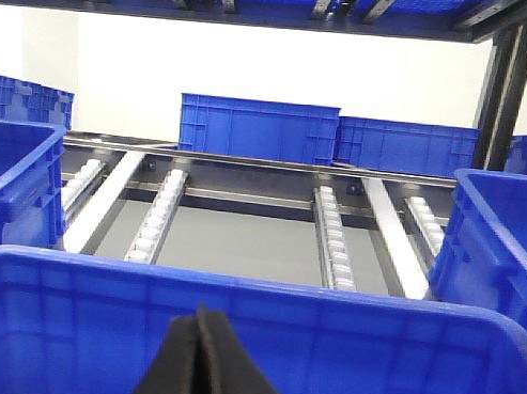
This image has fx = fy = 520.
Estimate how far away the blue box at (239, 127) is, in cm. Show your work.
True span ≈ 37.4 cm
Opposite edges: (180, 122), (334, 137)
Apparent span = sqrt((334 - 180)^2 + (137 - 122)^2) = 155 px
Distance from the camera = focal length * true span / apparent span = 520 * 37.4 / 155 = 125.5 cm
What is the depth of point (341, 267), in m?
0.703
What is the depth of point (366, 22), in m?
1.582
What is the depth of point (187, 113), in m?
1.282
